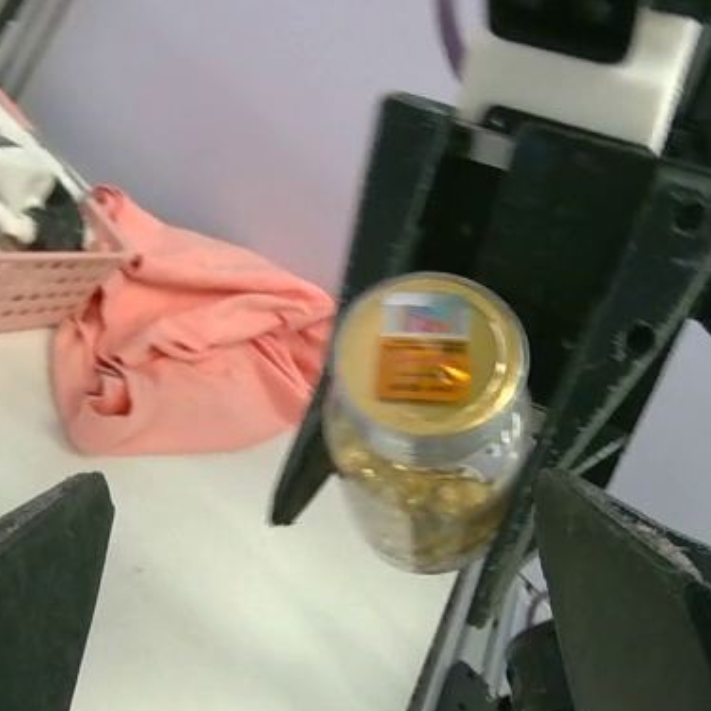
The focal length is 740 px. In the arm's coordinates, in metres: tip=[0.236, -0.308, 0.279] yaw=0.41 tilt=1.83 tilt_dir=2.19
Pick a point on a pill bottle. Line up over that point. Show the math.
Pill bottle: at (426, 405)
Spot straight below the gripper: (319, 485)
Offset right in the image: about 0.007 m
Offset up in the image: about 0.004 m
Image right, in the arm's axes = (cos(yaw), sin(yaw)) = (cos(0.41), sin(0.41)) = (0.917, 0.399)
Image up, in the arm's axes = (-sin(yaw), cos(yaw)) = (-0.399, 0.917)
Move = offset right * image right + offset up * image up = 0.007 * (0.917, 0.399) + 0.004 * (-0.399, 0.917) = (0.005, 0.006) m
Target = tip + move = (0.236, -0.308) + (0.005, 0.006) = (0.241, -0.302) m
Length of the move = sqrt(0.005^2 + 0.006^2) = 0.008 m
Lined up before moving (within 0.02 m)? 0.008 < 0.02, so yes
